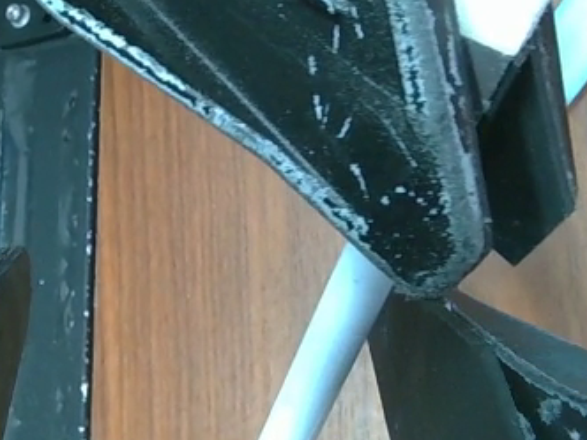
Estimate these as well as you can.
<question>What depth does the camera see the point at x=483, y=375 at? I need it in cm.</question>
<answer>approximately 9.1 cm</answer>
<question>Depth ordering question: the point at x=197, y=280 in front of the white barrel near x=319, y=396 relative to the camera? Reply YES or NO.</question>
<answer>NO</answer>
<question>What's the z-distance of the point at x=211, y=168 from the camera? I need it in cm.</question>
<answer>approximately 32.1 cm</answer>
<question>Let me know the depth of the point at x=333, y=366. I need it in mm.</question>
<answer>approximately 118 mm</answer>
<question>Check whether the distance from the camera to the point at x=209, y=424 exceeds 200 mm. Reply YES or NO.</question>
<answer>YES</answer>
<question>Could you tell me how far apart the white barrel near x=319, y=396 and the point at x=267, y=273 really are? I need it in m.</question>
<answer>approximately 0.184 m</answer>
